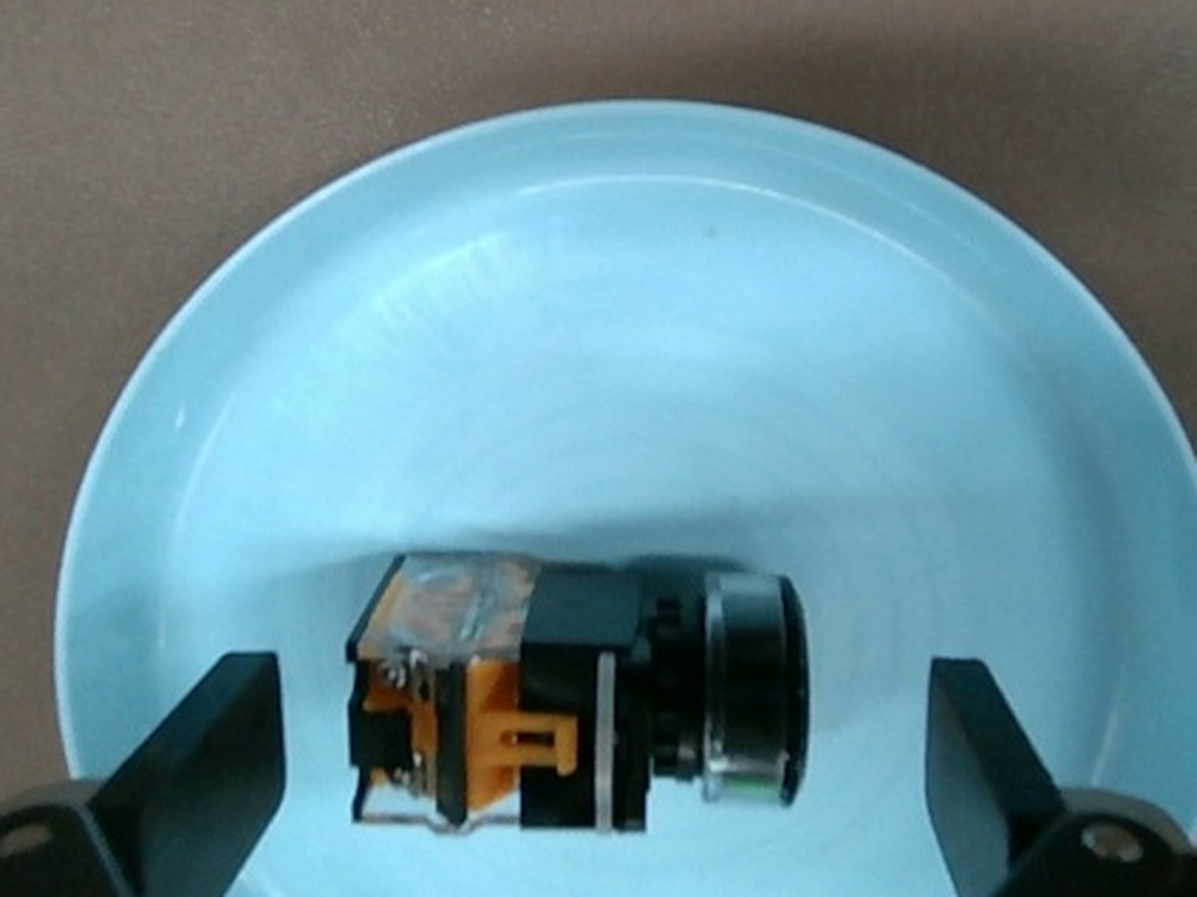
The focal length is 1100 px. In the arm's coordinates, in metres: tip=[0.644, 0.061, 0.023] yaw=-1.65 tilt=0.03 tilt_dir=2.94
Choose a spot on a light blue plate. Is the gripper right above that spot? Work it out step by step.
Light blue plate: at (612, 332)
Where the gripper would land: (605, 718)
Error right in the image: about 0.002 m
Error up in the image: about 0.056 m
Image right, in the arm's axes = (cos(yaw), sin(yaw)) = (cos(-1.65), sin(-1.65)) = (-0.079, -0.997)
Image up, in the arm's axes = (-sin(yaw), cos(yaw)) = (0.997, -0.079)
Move = error right * image right + error up * image up = 0.002 * (-0.079, -0.997) + 0.056 * (0.997, -0.079) = (0.056, -0.006) m
New position = tip + move = (0.644, 0.061) + (0.056, -0.006) = (0.700, 0.055) m
Length of the move = sqrt(0.056^2 + (-0.006)^2) = 0.056 m
Lined up (within 0.02 m)? 0.056 >= 0.02, so no
